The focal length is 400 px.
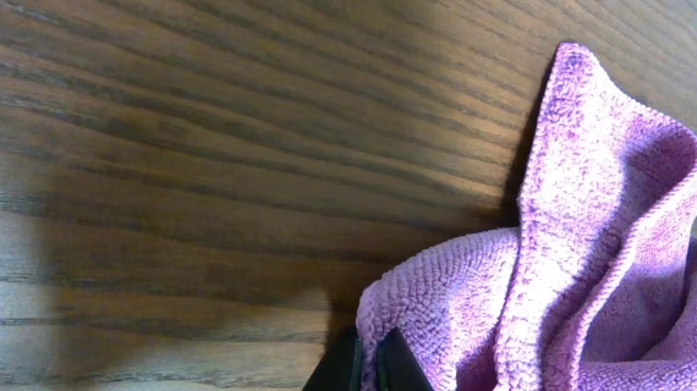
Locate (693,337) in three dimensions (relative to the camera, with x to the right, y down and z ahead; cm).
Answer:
(13.3, 5.5, 14.5)

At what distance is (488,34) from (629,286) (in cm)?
11.8

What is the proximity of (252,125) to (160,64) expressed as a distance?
22 millimetres

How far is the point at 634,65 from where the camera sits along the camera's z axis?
0.572ft

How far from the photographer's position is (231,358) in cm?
10.1

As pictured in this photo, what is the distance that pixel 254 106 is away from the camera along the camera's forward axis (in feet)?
0.31

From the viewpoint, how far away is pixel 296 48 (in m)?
0.10

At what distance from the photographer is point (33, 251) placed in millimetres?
78

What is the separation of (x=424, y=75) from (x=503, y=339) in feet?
0.28

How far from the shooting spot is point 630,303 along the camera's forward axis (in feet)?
0.51

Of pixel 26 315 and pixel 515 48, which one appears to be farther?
pixel 515 48

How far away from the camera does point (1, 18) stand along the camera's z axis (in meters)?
0.07

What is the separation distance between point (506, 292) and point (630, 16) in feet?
0.44

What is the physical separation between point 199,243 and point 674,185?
0.18 m

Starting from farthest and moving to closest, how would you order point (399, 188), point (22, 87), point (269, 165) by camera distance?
point (399, 188) → point (269, 165) → point (22, 87)

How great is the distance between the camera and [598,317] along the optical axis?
0.487 ft

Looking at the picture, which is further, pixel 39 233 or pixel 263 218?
pixel 263 218

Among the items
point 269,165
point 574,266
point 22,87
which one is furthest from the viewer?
point 574,266

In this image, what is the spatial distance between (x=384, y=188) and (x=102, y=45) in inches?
2.93

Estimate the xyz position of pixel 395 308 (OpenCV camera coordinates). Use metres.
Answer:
(0.011, 0.027, 0.095)

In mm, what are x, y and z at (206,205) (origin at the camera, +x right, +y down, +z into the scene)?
(-33, 2, 92)

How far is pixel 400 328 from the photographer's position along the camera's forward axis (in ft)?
0.31

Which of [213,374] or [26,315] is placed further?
[213,374]
